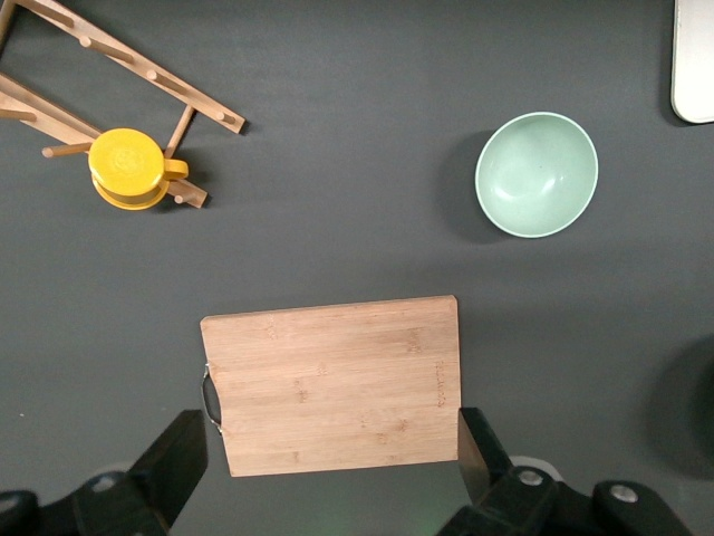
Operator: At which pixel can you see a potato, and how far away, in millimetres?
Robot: I don't see a potato.
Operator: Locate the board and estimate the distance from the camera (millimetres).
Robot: (336, 381), 575 millimetres
